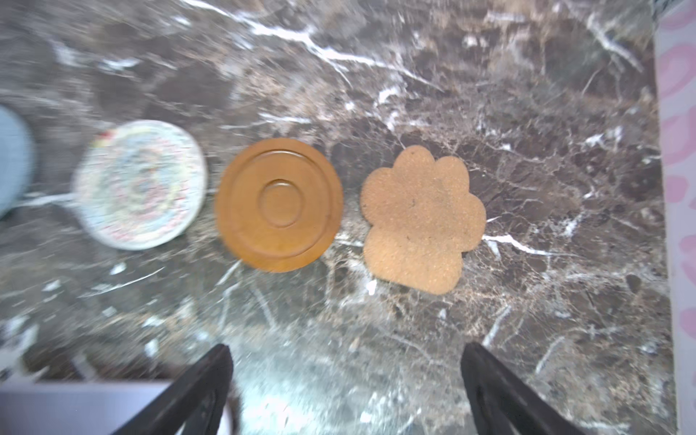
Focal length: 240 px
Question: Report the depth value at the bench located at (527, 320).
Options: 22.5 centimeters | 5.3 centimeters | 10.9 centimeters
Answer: 22.5 centimeters

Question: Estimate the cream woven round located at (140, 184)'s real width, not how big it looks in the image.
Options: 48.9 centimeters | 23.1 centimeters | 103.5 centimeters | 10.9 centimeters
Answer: 10.9 centimeters

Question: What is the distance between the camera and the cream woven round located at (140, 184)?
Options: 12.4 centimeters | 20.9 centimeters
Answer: 20.9 centimeters

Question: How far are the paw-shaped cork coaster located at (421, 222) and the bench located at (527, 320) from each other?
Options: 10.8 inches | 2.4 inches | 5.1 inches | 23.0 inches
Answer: 5.1 inches

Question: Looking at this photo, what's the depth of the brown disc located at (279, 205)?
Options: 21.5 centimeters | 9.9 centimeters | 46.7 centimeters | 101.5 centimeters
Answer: 21.5 centimeters

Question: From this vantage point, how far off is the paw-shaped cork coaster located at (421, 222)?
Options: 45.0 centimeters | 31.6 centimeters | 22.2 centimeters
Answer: 22.2 centimeters

